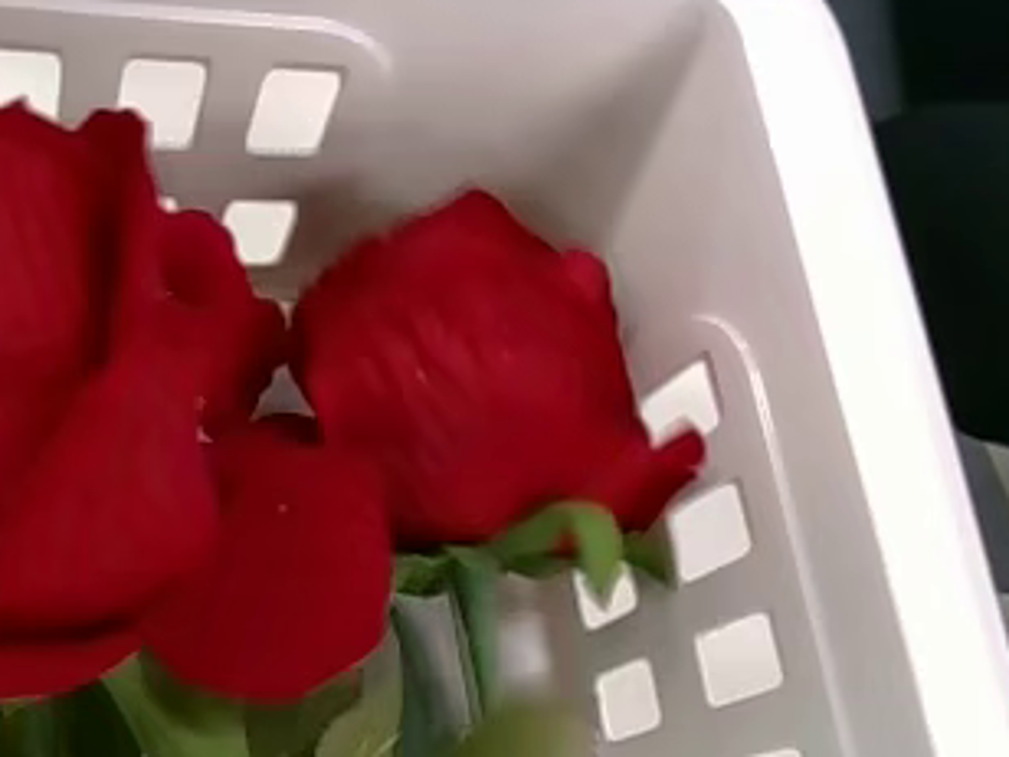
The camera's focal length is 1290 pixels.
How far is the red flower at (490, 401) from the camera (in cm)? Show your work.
Actual span ≈ 4.6 cm
Opposite edges: (394, 231), (547, 502)
Span in pixels = √((547 - 394)² + (502 - 231)²) = 311 px
Depth = focal length × actual span / span in pixels = 1290 × 4.6 / 311 = 19.1 cm
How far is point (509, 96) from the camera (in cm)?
24.4
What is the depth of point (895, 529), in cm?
21.0
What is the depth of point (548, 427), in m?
0.19
